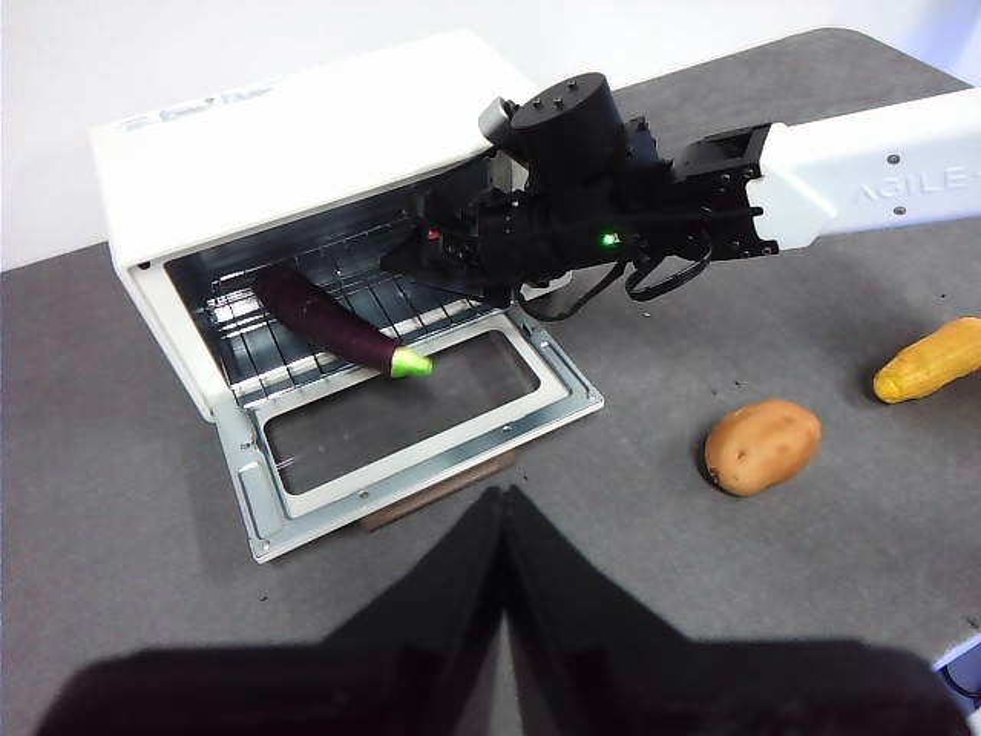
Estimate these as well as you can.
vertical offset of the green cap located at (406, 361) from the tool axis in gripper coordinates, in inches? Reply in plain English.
For the arm to point straight at the green cap located at (406, 361), its up/down shift in gripper coordinates is 4.6 inches down.
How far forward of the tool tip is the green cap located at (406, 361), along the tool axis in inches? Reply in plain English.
Measured along the approach axis, the fingertips are short of the green cap located at (406, 361) by 16.1 inches.
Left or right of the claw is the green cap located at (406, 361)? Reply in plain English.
From the hand's current position, the green cap located at (406, 361) is to the left.
